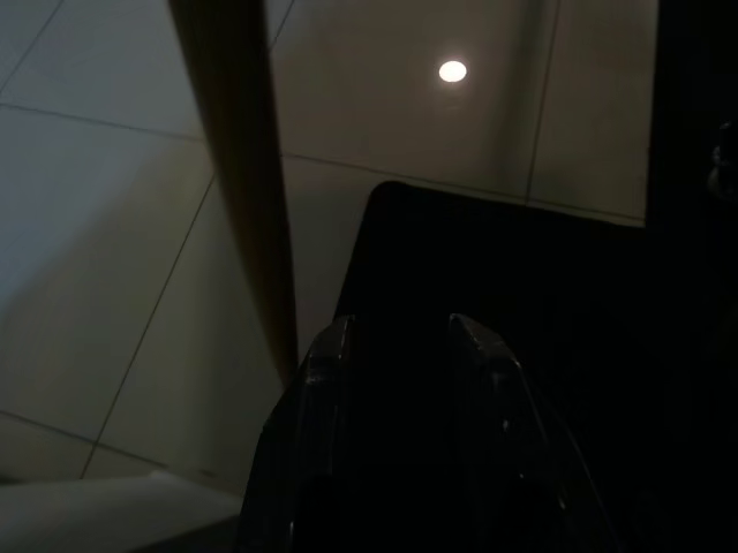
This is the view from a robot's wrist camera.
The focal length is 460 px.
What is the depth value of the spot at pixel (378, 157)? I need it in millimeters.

895 mm

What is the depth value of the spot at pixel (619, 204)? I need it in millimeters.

811 mm

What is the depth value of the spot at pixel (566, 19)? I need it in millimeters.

989 mm

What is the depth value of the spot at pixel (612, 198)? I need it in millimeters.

817 mm

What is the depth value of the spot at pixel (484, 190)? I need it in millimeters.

847 mm

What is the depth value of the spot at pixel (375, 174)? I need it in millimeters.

881 mm

